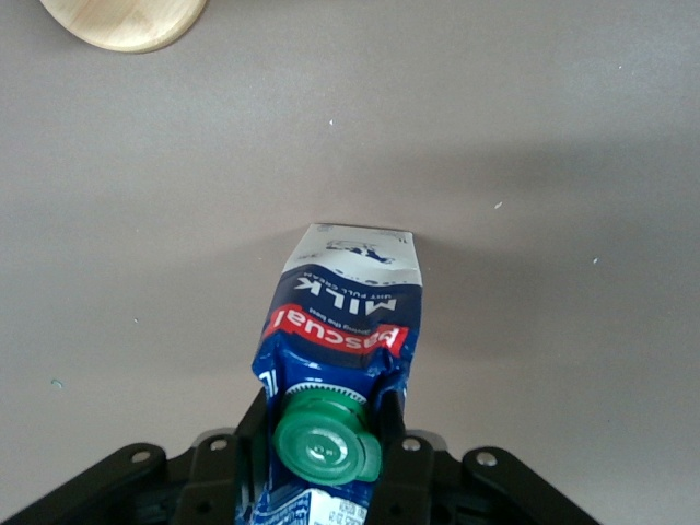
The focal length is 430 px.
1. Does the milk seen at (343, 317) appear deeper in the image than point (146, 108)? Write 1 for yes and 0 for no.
0
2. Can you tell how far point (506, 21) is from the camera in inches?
approx. 10.5 inches
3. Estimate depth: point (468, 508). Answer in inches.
approx. 4.1 inches
